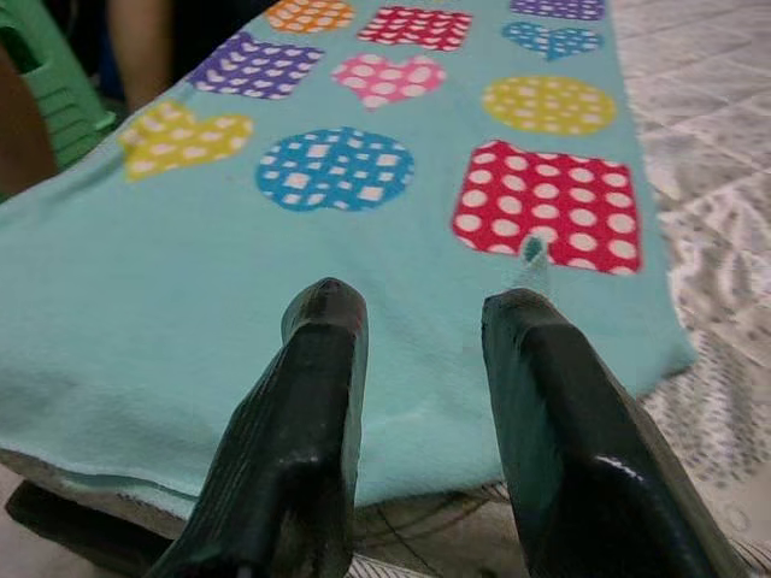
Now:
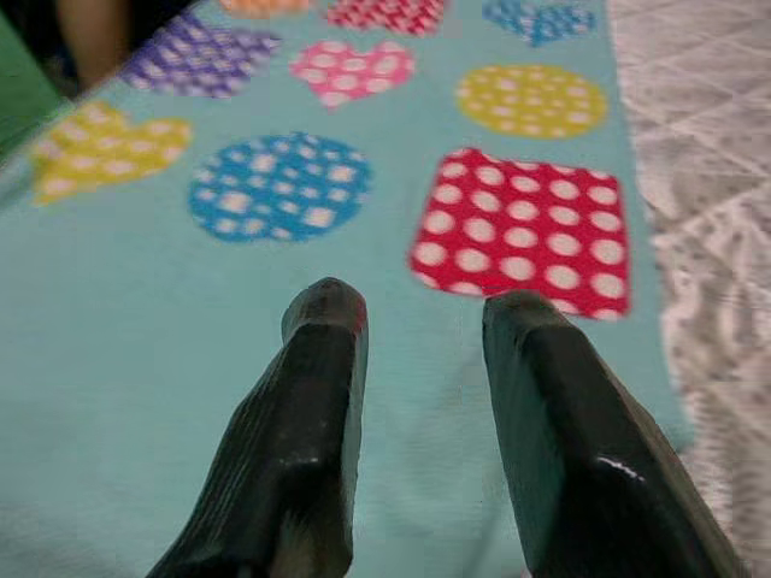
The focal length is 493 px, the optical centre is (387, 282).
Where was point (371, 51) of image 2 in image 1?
[405, 63]
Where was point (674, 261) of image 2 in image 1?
[678, 233]
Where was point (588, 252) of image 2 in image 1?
[604, 223]
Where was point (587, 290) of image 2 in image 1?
[604, 252]
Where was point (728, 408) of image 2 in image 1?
[726, 343]
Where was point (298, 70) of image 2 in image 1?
[340, 78]
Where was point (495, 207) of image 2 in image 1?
[522, 188]
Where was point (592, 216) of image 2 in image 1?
[606, 196]
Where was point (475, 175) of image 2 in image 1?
[503, 162]
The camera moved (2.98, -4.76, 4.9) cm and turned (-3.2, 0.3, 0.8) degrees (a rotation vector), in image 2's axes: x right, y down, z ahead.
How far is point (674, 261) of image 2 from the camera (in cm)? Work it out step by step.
Same point in image 1: (678, 233)
Lens distortion: small
Corrected for the turn = (678, 233) rotated by (3.2, -0.3, -0.8) degrees = (676, 201)
Shift in y = 201 - 261 = -60 px
Pixels from centre = 201 - 282 = -81 px
Depth = (focal length * move down - pixels from centre * move ahead) / shift = (493 * (-4.76) - (-81) * 4.9) / (-60) = (-2346.68 - (-396.9)) / (-60) = -1949.78 / (-60) = 32.5 cm
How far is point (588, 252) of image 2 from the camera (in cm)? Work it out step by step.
Same point in image 1: (604, 223)
Lens distortion: small
Corrected for the turn = (604, 223) rotated by (3.2, -0.3, -0.8) degrees = (602, 192)
Shift in y = 192 - 252 = -60 px
Pixels from centre = 192 - 282 = -90 px
Depth = (focal length * move down - pixels from centre * move ahead) / shift = (493 * (-4.76) - (-90) * 4.9) / (-60) = (-2346.68 - (-441)) / (-60) = -1905.68 / (-60) = 31.8 cm
